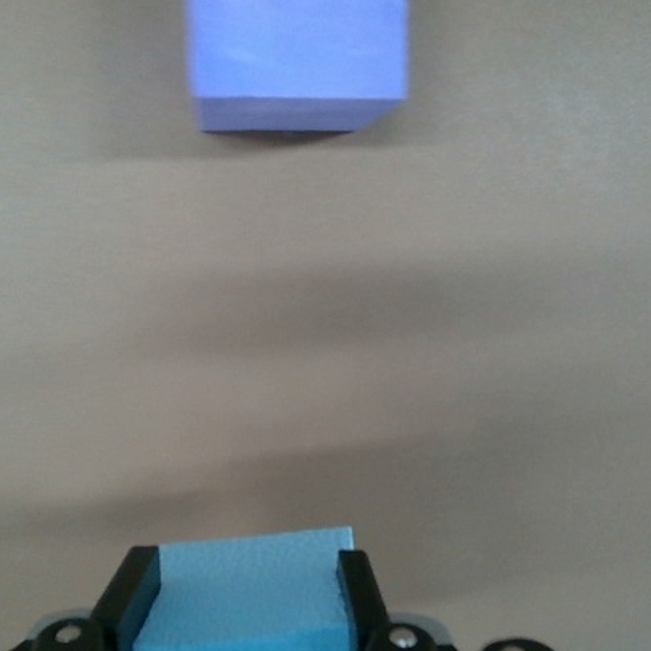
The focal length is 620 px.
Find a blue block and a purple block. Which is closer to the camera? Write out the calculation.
Blue block: pixel (241, 635), depth ~ 12.8 cm
Purple block: pixel (293, 45), depth ~ 17.3 cm
Compare the depths: 12.8 < 17.3
Closer to the camera: blue block
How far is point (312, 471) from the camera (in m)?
0.259
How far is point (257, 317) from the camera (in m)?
0.243
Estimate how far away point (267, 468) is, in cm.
25.6
